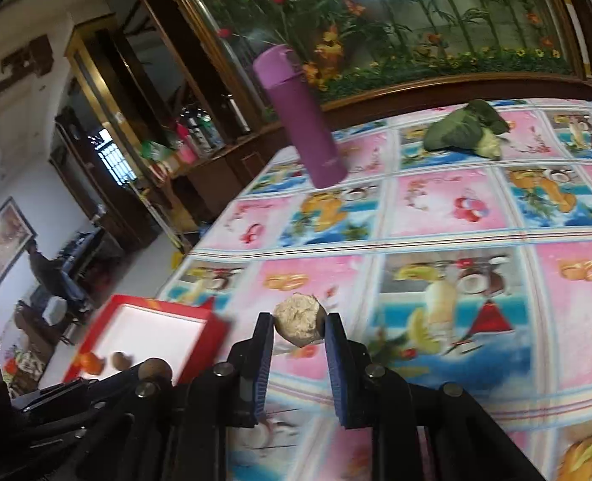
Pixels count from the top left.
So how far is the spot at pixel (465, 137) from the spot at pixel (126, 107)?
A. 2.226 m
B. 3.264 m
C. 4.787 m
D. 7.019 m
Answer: A. 2.226 m
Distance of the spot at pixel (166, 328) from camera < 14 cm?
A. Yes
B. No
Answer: B. No
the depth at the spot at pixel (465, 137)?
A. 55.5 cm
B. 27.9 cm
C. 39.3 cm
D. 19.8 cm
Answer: B. 27.9 cm
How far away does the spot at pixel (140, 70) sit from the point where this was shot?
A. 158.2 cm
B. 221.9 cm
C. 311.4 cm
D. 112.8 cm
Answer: A. 158.2 cm
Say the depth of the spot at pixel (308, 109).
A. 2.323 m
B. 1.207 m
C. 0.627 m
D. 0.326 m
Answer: D. 0.326 m
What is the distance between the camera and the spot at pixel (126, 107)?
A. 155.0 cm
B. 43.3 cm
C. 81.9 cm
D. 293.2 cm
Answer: A. 155.0 cm
